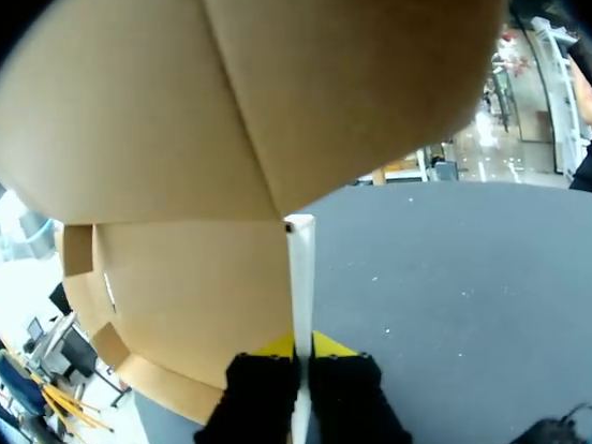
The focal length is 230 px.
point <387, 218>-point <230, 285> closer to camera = point <230, 285>
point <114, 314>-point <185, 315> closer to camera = point <185, 315>
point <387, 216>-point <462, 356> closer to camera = point <462, 356>
